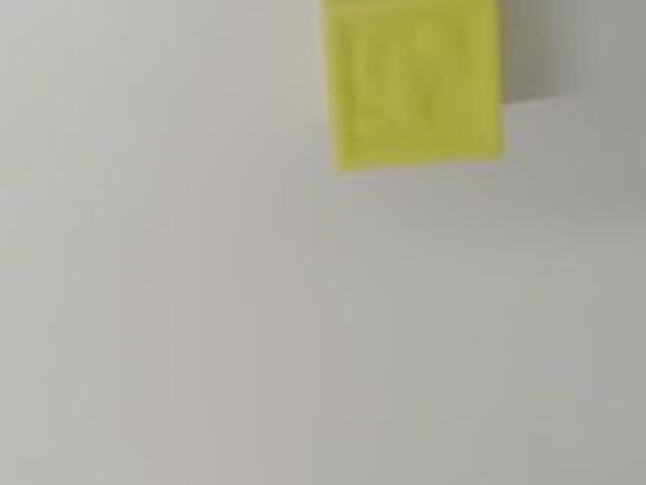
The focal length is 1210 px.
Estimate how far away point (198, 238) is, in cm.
44.9
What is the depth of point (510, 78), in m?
0.43
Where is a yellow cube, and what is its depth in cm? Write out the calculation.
Pixel: (414, 70)
Opposite edges: (330, 71), (497, 58)
Size in the image = √((497 − 330)² + (71 − 58)²) = 168 px
Real size ≈ 5.2 cm
Distance from the camera = focal length × real size / size in the image = 1210 × 5.2 / 168 = 37.5 cm
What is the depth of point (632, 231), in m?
0.45
